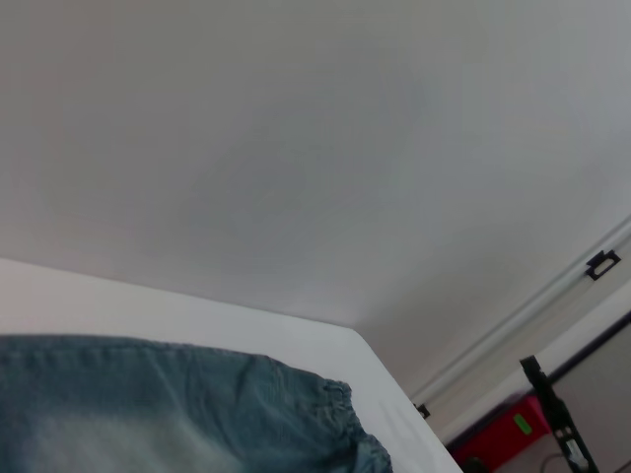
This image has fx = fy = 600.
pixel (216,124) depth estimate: 462 mm
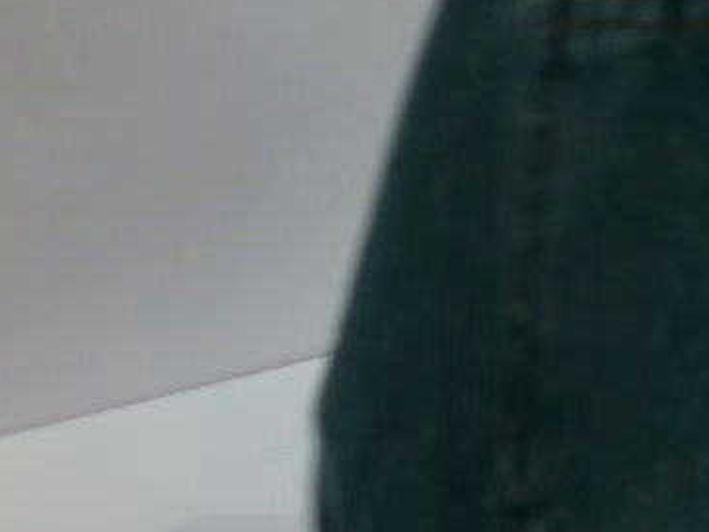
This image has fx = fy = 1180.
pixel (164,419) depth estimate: 453 mm
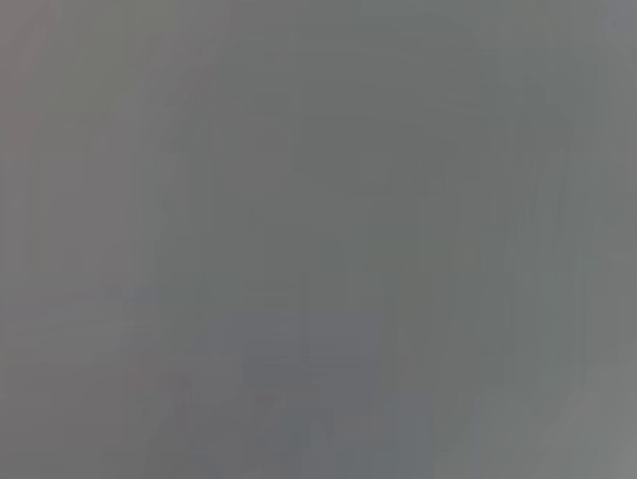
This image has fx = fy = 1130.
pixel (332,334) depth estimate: 407 mm
